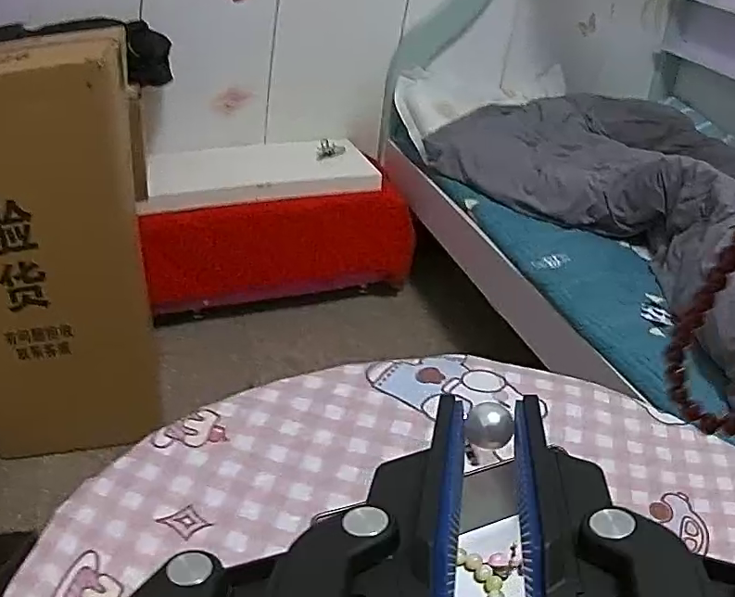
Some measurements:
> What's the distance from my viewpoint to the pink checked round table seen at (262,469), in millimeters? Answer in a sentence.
From the lens, the pink checked round table seen at (262,469) is about 353mm away.
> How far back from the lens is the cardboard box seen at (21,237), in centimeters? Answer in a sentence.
The cardboard box seen at (21,237) lies at roughly 88.9cm from the camera.
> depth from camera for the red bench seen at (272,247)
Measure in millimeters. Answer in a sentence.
Looking through the camera, the red bench seen at (272,247) is about 1486mm away.
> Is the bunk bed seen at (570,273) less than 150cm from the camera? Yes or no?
Yes.
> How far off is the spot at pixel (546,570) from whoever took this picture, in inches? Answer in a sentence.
The estimated depth of the spot at pixel (546,570) from the camera is 2.7in.
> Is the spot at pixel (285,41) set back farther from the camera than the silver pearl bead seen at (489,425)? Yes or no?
Yes.
